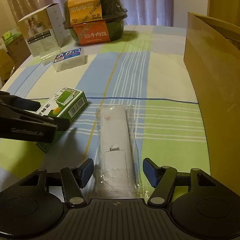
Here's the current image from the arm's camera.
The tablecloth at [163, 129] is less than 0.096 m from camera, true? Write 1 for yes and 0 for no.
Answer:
0
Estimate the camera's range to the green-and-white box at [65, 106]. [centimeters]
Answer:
Looks like 20.1 cm.
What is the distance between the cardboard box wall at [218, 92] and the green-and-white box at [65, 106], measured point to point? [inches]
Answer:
Best guess: 8.4 in.
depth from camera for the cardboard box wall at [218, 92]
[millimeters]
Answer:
That's 130 mm.
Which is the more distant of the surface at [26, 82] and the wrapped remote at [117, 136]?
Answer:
Farther: the surface at [26, 82]
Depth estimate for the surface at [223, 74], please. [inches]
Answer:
4.4 in or so.
